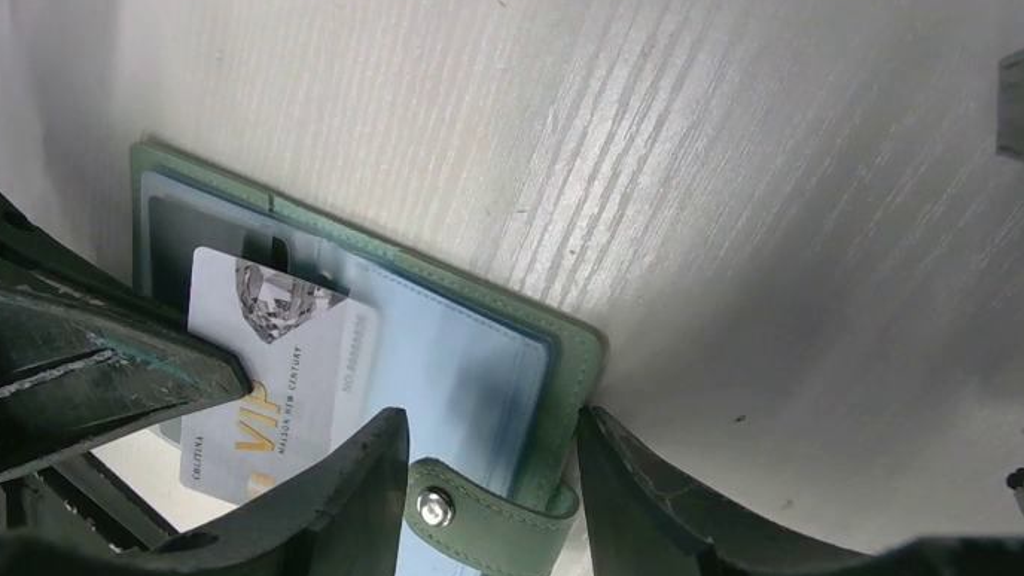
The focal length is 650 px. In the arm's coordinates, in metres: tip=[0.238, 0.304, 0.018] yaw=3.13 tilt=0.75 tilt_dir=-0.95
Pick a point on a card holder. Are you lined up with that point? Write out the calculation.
Card holder: pixel (503, 536)
Where the gripper would land if lowered straight down: (511, 403)
Gap right in the image ≈ 0.006 m
Gap up in the image ≈ -0.026 m
Image right, in the arm's axes = (cos(yaw), sin(yaw)) = (cos(3.13), sin(3.13)) = (-1.000, 0.012)
Image up, in the arm's axes = (-sin(yaw), cos(yaw)) = (-0.012, -1.000)
Move = gap right * image right + gap up * image up = 0.006 * (-1.000, 0.012) + (-0.026) * (-0.012, -1.000) = (-0.006, 0.026) m
Target = tip + move = (0.238, 0.304) + (-0.006, 0.026) = (0.232, 0.330) m
Distance to move = sqrt((-0.006)^2 + 0.026^2) = 0.027 m
Lined up (within 0.02 m)? 0.027 >= 0.02, so no
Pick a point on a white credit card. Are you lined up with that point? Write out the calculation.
White credit card: pixel (298, 329)
Where the gripper would land if lowered straight down: (511, 403)
Gap right in the image ≈ -0.062 m
Gap up in the image ≈ 0.012 m
Image right, in the arm's axes = (cos(yaw), sin(yaw)) = (cos(3.13), sin(3.13)) = (-1.000, 0.012)
Image up, in the arm's axes = (-sin(yaw), cos(yaw)) = (-0.012, -1.000)
Move = gap right * image right + gap up * image up = -0.062 * (-1.000, 0.012) + 0.012 * (-0.012, -1.000) = (0.062, -0.013) m
Target = tip + move = (0.238, 0.304) + (0.062, -0.013) = (0.300, 0.291) m
Distance to move = sqrt(0.062^2 + (-0.013)^2) = 0.063 m
Lined up (within 0.02 m)? 0.063 >= 0.02, so no
